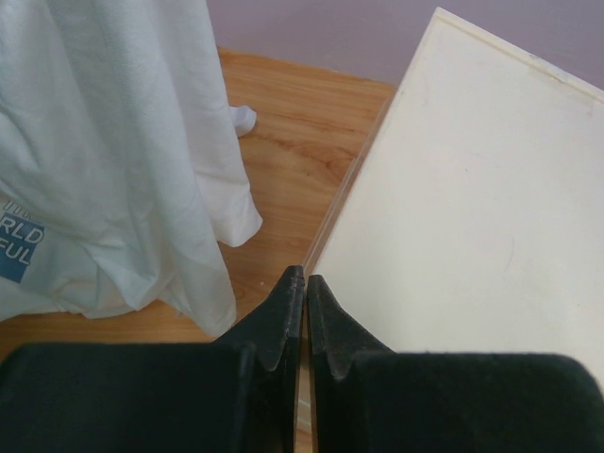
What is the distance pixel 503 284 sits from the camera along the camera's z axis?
0.172 m

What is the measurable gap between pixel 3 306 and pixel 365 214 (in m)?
0.314

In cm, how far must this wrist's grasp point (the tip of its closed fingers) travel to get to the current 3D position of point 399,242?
4.7

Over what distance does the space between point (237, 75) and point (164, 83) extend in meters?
0.433

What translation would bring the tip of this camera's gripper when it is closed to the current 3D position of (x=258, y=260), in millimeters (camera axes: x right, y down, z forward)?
(-45, 14, 260)

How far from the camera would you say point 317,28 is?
493mm

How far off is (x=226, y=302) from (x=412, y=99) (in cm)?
14.2

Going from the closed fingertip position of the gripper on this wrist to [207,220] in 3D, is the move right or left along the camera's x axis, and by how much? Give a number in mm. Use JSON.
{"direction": "left", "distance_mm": 38}

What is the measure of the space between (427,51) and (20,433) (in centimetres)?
24.6

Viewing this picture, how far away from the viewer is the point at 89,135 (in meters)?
0.155

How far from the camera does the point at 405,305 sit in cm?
15.8

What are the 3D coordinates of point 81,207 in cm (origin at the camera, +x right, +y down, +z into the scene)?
(-9.4, -0.8, 17.4)

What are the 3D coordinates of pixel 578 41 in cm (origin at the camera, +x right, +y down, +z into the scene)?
(33.4, -22.4, 48.5)

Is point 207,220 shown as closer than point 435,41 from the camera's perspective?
Yes

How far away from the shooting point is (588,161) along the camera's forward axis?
216 mm

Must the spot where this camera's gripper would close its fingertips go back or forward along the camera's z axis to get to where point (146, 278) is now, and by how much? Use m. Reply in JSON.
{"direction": "forward", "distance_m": 0.054}

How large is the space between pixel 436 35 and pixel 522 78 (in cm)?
5.6

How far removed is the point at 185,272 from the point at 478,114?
16.9 centimetres

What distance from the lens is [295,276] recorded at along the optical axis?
0.136 metres

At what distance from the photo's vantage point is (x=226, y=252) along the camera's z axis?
0.407 meters

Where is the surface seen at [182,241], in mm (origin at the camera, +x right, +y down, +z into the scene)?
(-45, 6, 155)

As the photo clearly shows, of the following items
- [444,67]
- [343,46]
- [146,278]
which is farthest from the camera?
[343,46]

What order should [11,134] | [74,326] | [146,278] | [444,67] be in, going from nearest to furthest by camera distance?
[11,134] < [146,278] < [444,67] < [74,326]

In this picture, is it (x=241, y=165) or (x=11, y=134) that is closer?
(x=11, y=134)

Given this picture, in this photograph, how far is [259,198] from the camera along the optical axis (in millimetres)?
439

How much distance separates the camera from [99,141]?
0.156m

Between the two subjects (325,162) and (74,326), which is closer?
(74,326)
